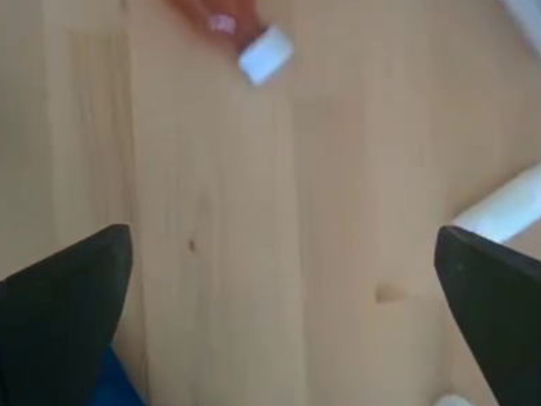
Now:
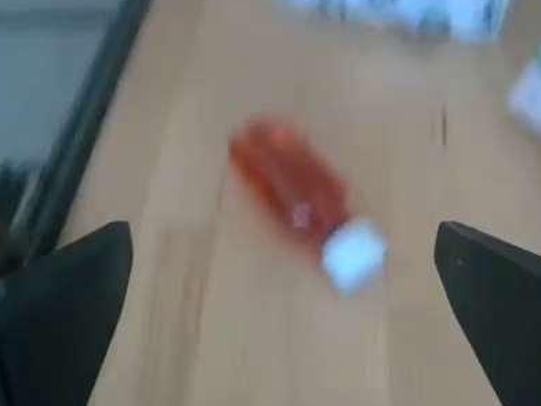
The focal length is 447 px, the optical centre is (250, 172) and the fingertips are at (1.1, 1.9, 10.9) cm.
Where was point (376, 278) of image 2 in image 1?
[284, 73]
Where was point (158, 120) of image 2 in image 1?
out of view
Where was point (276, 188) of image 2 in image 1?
out of view
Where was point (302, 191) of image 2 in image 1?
[216, 1]
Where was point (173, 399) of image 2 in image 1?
[125, 193]
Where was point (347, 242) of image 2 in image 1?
[260, 47]
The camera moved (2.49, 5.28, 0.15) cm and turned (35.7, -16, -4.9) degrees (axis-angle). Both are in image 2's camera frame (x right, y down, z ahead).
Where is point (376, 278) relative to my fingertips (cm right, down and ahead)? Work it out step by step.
Match in image 1: (284, 73)
Lens distortion: small
Corrected for the turn = (284, 73) rotated by (-35.7, 16, 4.9) degrees = (423, 379)
Shift in y = 379 - 278 = 101 px
Pixels from centre = 379 - 172 = 207 px
Depth = (focal length * move down - pixels from centre * move ahead) / shift = (447 * 5.28 - 207 * 0.15) / 101 = (2360.16 - 31.05) / 101 = 2329.11 / 101 = 23.1 cm
Right of the camera = (x - centre x) * depth / focal length = (376 - 250) * 23.1 / 447 = 6.5 cm
Down from the camera = (y - centre y) * depth / focal length = (278 - 172) * 23.1 / 447 = 5.5 cm
From the fingertips = (right, down, depth) - fingertips = (6.5, 5.5, 23.1) - (1.1, 1.9, 10.9) = (5.4, 3.6, 12.2) cm
Between the fingers? no
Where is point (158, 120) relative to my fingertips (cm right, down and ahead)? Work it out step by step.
Match in image 1: out of view, so can't triangulate
Depth ~ 32.0 cm
Right of the camera = (x - centre x) * depth / focal length = (158 - 250) * 32.0 / 447 = -6.6 cm
Down from the camera = (y - centre y) * depth / focal length = (120 - 172) * 32.0 / 447 = -3.7 cm
From the fingertips = (right, down, depth) - fingertips = (-6.6, -3.7, 32.0) - (1.1, 1.9, 10.9) = (-7.7, -5.6, 21.1) cm
Between the fingers? no
